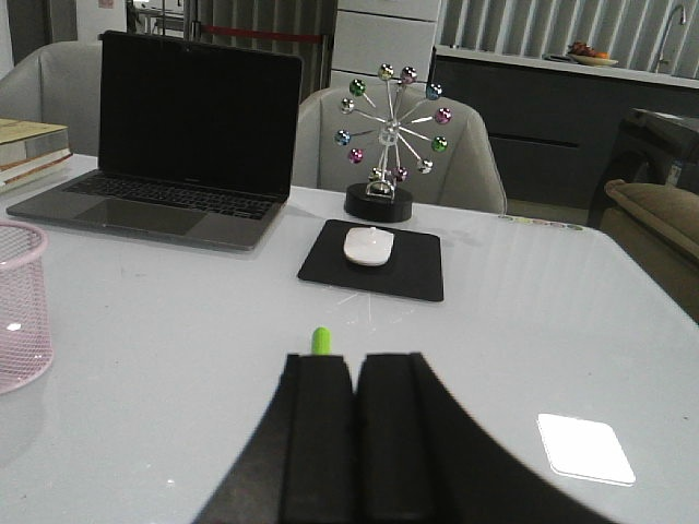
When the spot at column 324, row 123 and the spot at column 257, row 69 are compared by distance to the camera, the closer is the spot at column 257, row 69.
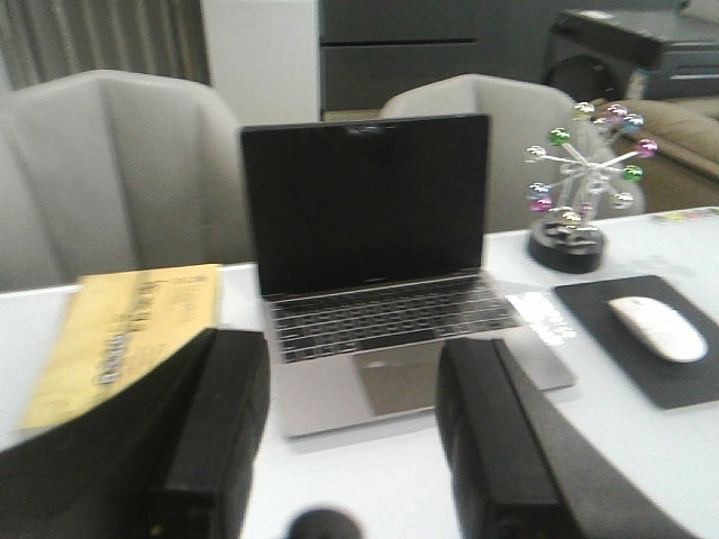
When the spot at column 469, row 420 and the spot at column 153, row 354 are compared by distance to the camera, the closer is the spot at column 469, row 420.
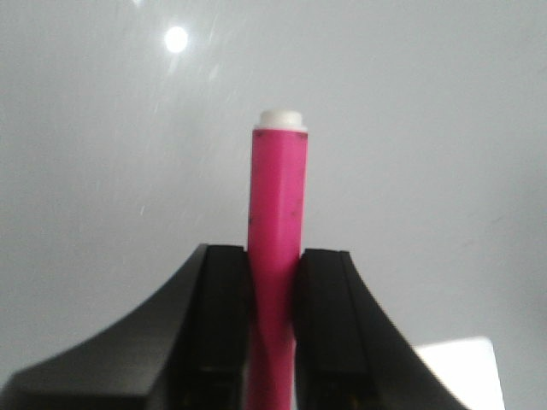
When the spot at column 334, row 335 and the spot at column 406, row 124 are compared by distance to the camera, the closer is the spot at column 334, row 335.
